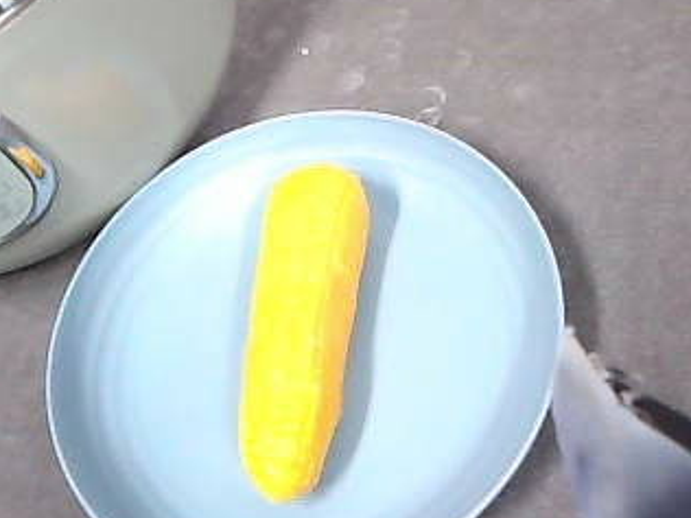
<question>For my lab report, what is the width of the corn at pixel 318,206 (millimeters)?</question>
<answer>36 millimeters</answer>
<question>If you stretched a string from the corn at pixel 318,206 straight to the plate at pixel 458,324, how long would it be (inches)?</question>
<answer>2.7 inches</answer>
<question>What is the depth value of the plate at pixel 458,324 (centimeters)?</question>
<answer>36.6 centimeters</answer>
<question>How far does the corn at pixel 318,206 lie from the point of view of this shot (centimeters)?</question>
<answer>37.5 centimeters</answer>
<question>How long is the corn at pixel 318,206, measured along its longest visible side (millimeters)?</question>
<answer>128 millimeters</answer>
